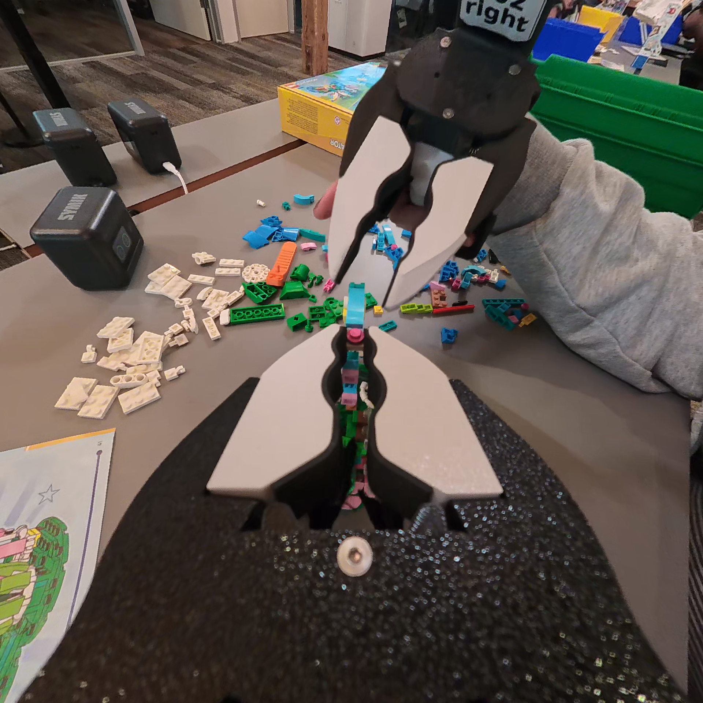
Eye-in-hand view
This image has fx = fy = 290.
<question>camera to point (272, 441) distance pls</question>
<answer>That's 0.074 m.</answer>
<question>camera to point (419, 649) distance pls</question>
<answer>That's 0.040 m.</answer>
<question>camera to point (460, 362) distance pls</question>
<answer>That's 0.270 m.</answer>
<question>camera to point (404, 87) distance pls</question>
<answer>That's 0.159 m.</answer>
